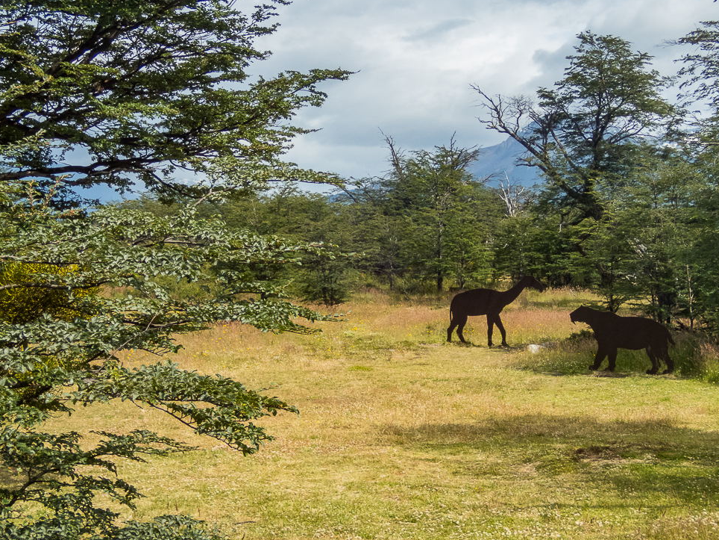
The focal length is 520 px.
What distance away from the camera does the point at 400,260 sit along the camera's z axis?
34753 millimetres

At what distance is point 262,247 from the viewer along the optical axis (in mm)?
4943

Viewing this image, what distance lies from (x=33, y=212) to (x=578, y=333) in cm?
1678

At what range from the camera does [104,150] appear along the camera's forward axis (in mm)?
10624

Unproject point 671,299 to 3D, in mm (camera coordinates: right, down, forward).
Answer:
(9850, 938, 16101)

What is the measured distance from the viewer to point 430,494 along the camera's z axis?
7140 millimetres

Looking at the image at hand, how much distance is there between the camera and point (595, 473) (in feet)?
24.2

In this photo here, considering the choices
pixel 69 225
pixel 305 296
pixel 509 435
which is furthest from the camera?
pixel 305 296

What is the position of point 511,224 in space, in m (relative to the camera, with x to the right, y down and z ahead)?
(9.90, -2.97, 33.53)

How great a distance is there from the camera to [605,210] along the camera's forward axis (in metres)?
20.0

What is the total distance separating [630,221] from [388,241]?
20.2 metres

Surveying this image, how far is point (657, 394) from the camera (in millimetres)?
11588

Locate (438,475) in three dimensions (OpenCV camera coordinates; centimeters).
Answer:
(118, 304, 786)

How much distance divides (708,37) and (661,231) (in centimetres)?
1197

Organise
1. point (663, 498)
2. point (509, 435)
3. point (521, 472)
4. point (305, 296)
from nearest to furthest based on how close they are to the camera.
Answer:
point (663, 498) < point (521, 472) < point (509, 435) < point (305, 296)

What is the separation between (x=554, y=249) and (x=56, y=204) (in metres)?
27.8

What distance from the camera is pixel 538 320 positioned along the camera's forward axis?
69.7 feet

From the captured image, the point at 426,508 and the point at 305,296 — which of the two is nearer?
the point at 426,508

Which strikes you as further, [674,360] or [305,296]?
[305,296]

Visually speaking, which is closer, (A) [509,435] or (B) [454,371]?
(A) [509,435]

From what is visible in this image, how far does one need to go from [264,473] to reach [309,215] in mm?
22931

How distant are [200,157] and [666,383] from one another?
12.0 metres

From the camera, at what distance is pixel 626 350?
14938 mm
